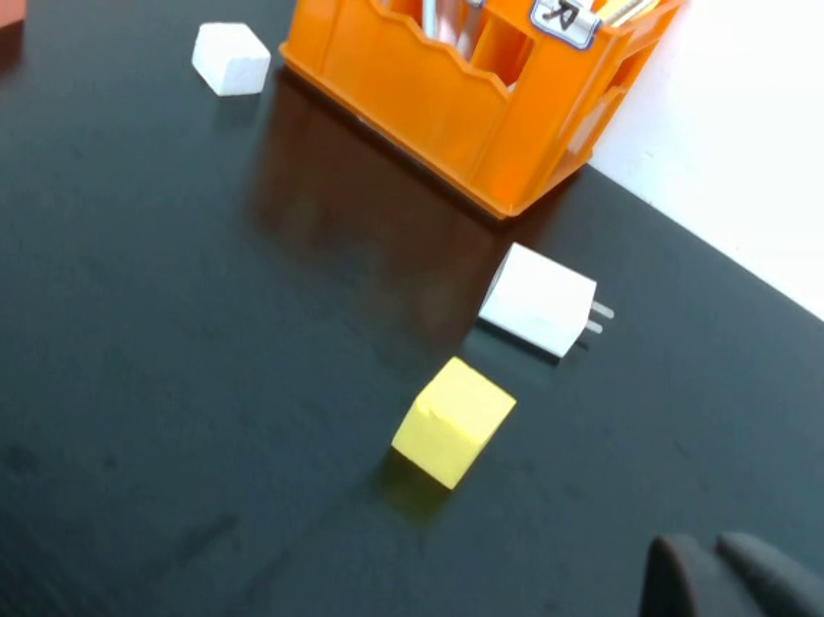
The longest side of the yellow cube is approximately 5.0 cm.
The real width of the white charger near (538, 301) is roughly 4.8 cm.
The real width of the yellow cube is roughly 3.5 cm.
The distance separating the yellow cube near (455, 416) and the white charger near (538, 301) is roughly 12.5 cm.
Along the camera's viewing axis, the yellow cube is 37.8 cm out.
